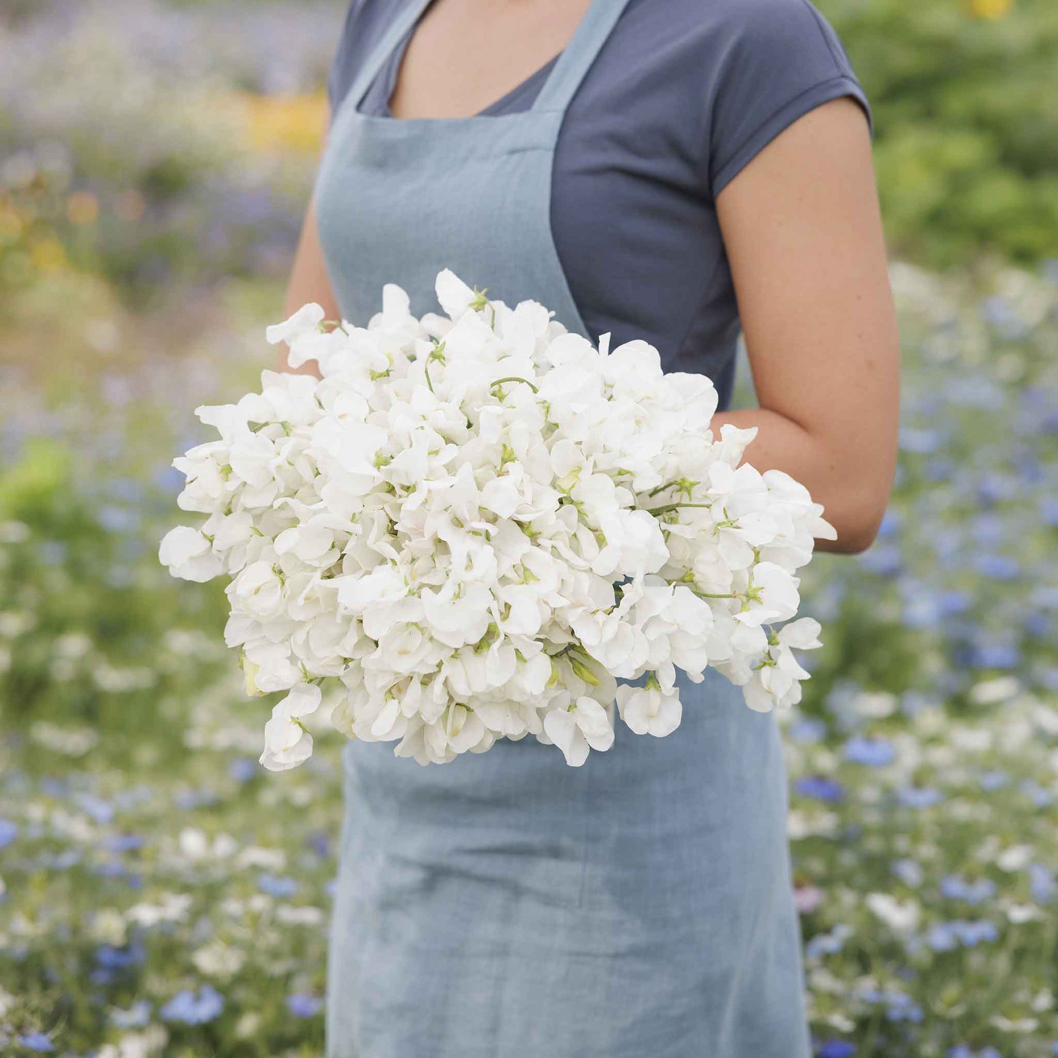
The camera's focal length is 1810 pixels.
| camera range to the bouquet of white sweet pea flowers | 104.8 centimeters. |
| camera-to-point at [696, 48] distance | 127.6 centimeters. |
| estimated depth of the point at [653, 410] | 109.6 centimeters. |
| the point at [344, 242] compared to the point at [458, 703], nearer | The point at [458, 703]. |
